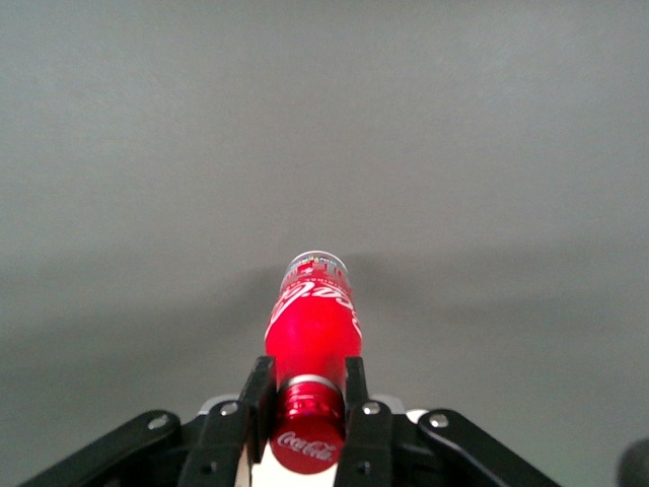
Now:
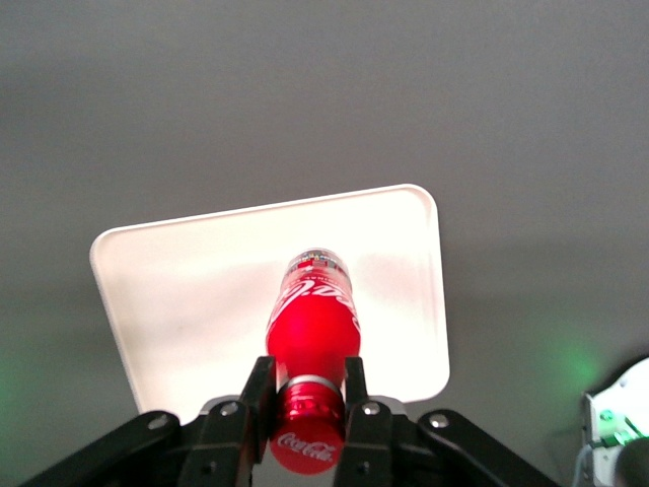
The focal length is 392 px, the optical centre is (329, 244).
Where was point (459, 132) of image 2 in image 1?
[472, 358]
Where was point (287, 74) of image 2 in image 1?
hidden
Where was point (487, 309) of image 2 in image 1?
out of view
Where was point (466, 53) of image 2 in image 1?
[473, 291]
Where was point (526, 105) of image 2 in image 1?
[533, 329]
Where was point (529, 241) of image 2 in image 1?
[549, 449]
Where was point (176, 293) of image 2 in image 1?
out of view
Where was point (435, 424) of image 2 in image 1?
on the gripper
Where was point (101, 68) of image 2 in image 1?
[125, 332]
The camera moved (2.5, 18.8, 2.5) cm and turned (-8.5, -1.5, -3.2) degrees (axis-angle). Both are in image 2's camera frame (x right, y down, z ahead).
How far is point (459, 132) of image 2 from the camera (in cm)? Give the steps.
Same point in image 1: (472, 358)
Lens distortion: small
With the camera's turn undone = (472, 358) rotated by (8.5, 1.5, 3.2) degrees = (474, 306)
Shift in y = 306 − 132 = 174 px
Pixels from centre = 306 − 244 = 62 px
Depth = (focal length × move down − pixels from centre × move ahead) ÷ shift = (392 × 18.8 − 62 × 2.5) ÷ 174 = (7369.6 − 155) ÷ 174 = 7214.6 ÷ 174 = 41.5 cm
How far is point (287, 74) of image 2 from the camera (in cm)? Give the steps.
Same point in image 1: hidden, so can't triangulate
Estimated depth ≈ 38.3 cm
